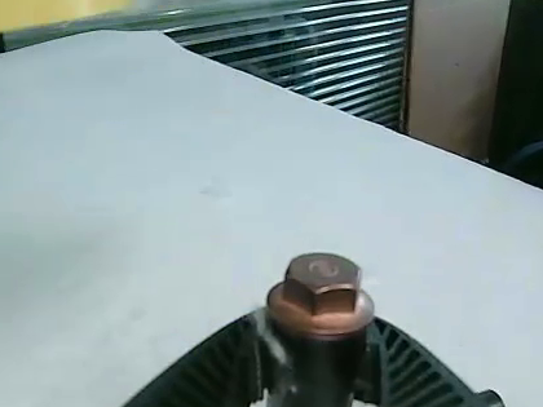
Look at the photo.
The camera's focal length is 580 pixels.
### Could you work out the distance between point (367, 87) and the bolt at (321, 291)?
104.4 centimeters

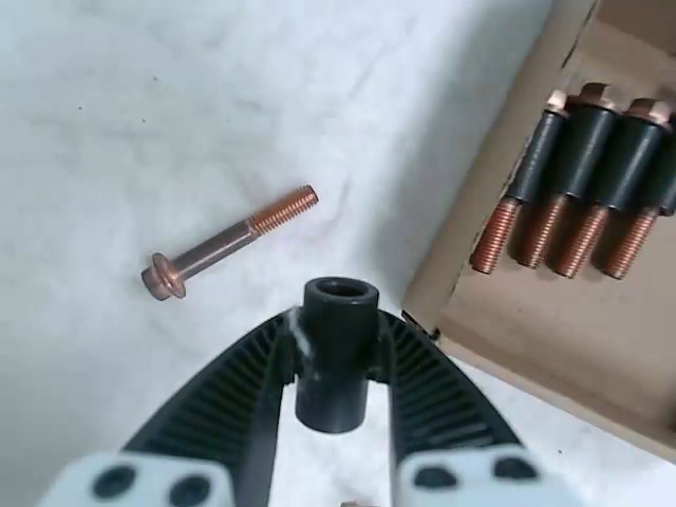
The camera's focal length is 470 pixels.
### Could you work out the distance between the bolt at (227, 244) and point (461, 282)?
9.5 centimeters

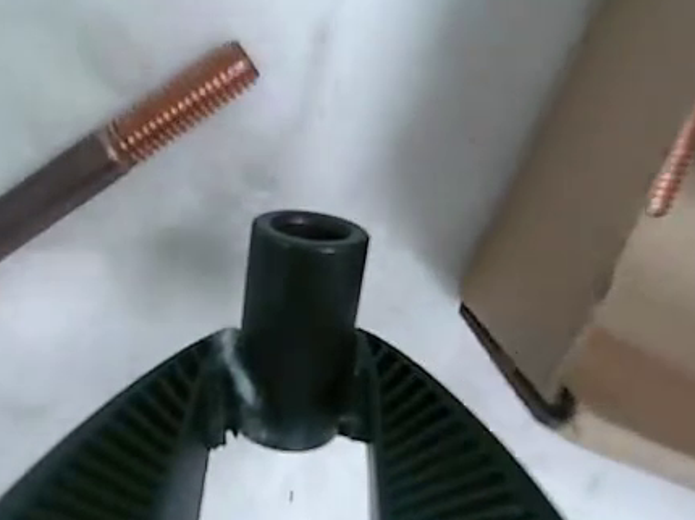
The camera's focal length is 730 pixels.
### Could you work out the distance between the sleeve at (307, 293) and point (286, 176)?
3.3 centimeters

